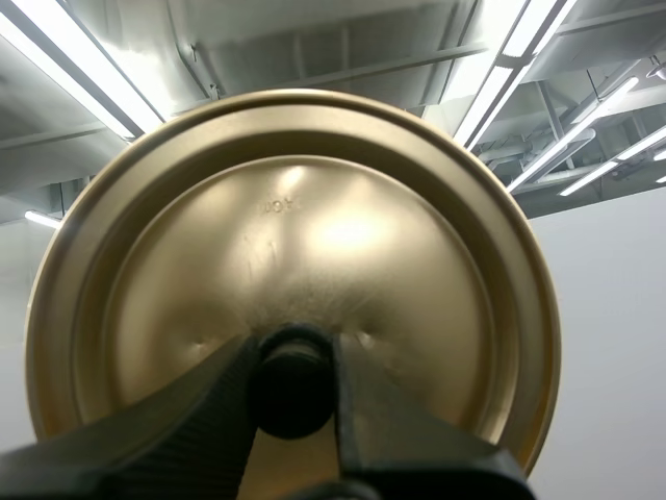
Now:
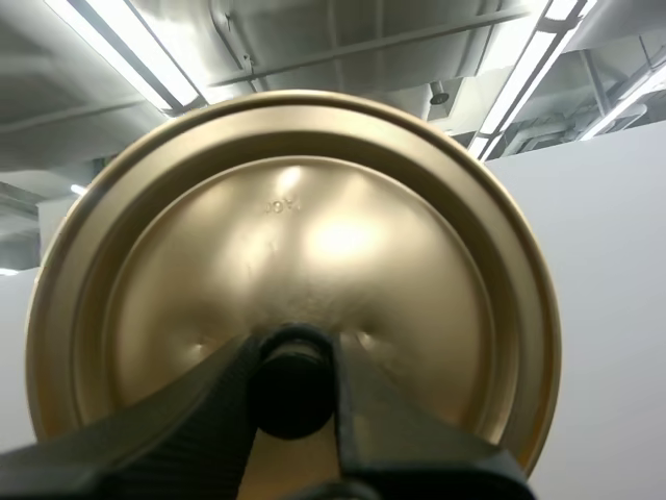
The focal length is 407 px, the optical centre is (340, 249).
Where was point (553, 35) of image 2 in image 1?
[510, 70]
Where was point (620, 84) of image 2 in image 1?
[571, 110]
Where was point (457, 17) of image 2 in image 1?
[420, 51]
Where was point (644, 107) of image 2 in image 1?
[593, 132]
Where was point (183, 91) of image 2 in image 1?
[146, 119]
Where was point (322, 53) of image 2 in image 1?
[289, 83]
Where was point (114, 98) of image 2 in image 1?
[73, 125]
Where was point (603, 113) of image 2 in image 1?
[556, 136]
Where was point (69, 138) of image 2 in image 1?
[23, 164]
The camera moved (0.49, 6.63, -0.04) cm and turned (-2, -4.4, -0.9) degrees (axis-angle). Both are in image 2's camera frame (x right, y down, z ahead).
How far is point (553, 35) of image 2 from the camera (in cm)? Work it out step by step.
In image 1: (510, 70)
Lens distortion: small
Without the rotation = (510, 70) rotated by (2, 4.4, 0.9) degrees = (554, 49)
Parallax in y = 49 − 35 = 14 px
Pixels from centre = 49 − 249 = -200 px
Depth = (focal length × move down − pixels from centre × move ahead) / parallax = (407 × 6.63 − (-200) × (-0.04)) / 14 = (2698.41 − 8) / 14 = 2690.41 / 14 = 192.2 cm
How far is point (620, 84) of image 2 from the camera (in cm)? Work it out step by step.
In image 1: (571, 110)
Lens distortion: small
Without the rotation = (571, 110) rotated by (2, 4.4, 0.9) degrees = (620, 91)
Parallax in y = 91 − 84 = 7 px, too small to triangulate
Depth by eye ≈ 361.0 cm
